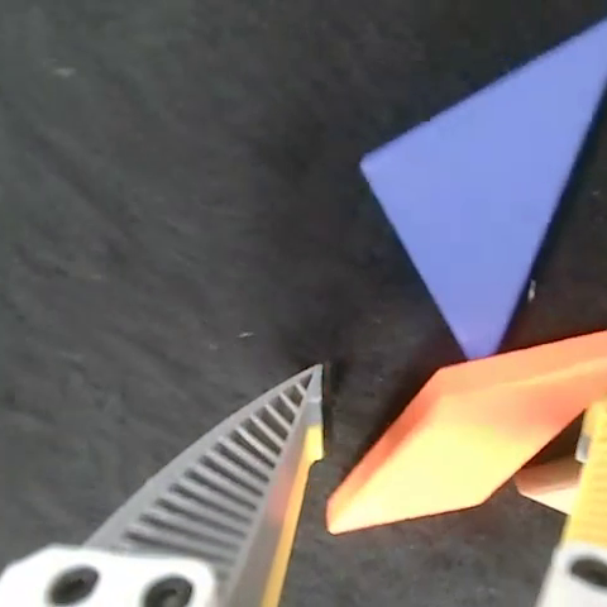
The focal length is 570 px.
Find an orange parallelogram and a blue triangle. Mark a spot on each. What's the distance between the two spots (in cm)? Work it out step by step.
Orange parallelogram: pixel (486, 414), depth ~ 10.8 cm
Blue triangle: pixel (468, 189), depth ~ 10.0 cm
Gap in the image plane ~ 4.1 cm
Depth gap = 10.8 - 10.0 = 0.8 cm
Straight-line distance = sqrt(gap in the image plane**2 + depth gap**2) = sqrt(4.1**2 + 0.8**2) = 4.2 cm
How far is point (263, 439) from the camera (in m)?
0.104
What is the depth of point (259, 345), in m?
0.126
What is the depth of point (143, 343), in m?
0.130
